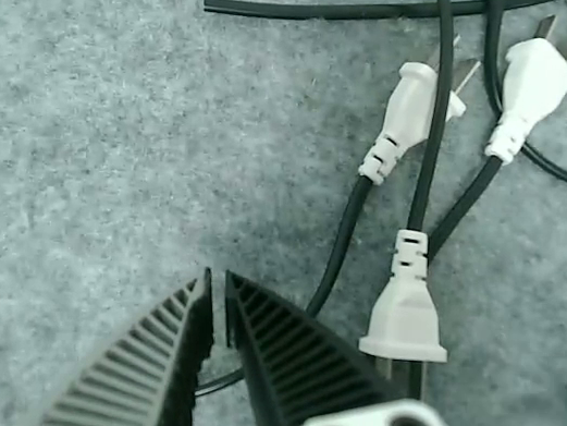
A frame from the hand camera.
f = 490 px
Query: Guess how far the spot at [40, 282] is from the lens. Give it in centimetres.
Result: 12.9 centimetres
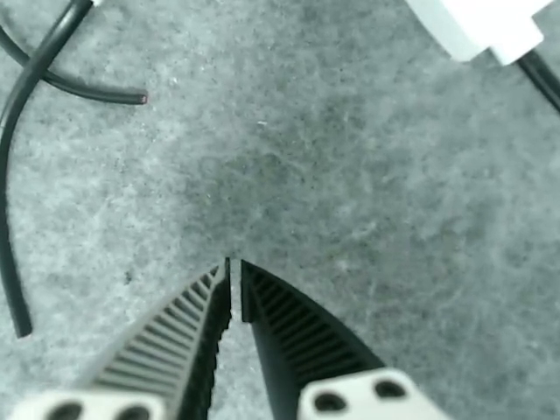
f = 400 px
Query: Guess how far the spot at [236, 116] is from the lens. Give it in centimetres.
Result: 11.0 centimetres
